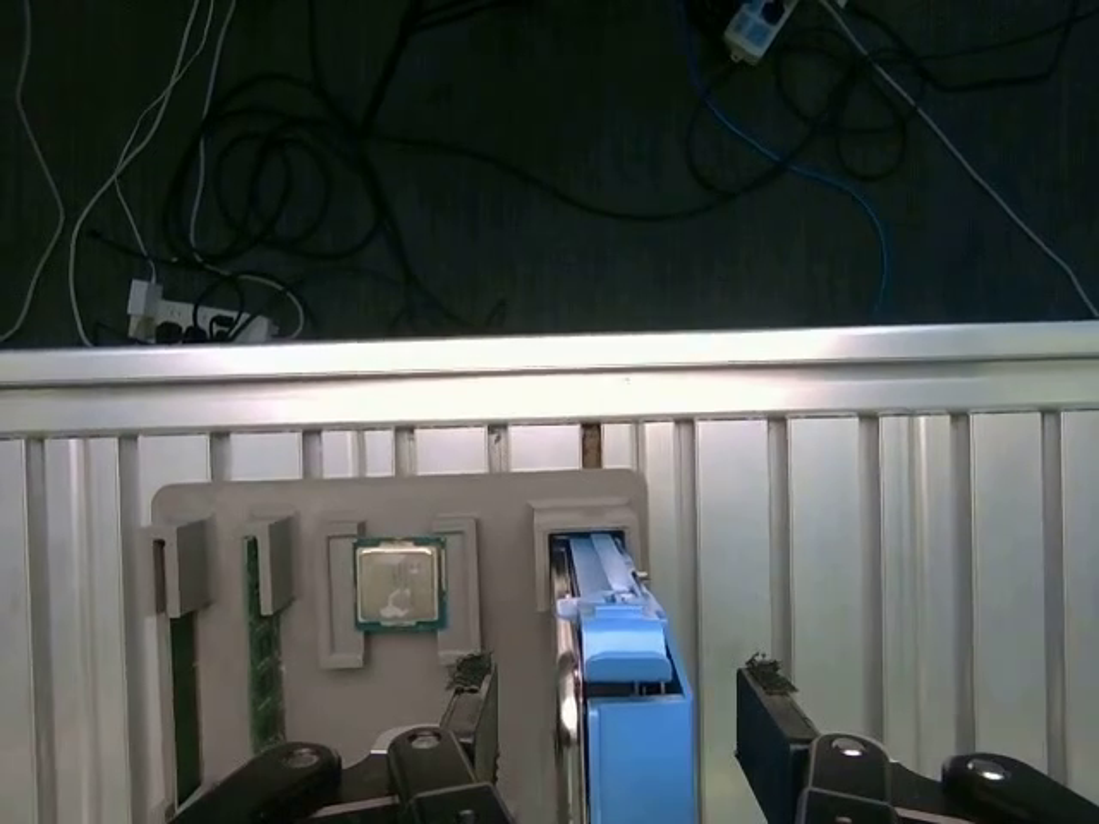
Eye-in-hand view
What width must the gripper clear to close on the processor chip?
A: 1.6 centimetres B: 2.3 centimetres C: 3.4 centimetres D: 5.1 centimetres
C: 3.4 centimetres
Give the depth of the processor chip relative to the camera.
A: 12.3 centimetres B: 58.9 centimetres C: 26.9 centimetres
C: 26.9 centimetres
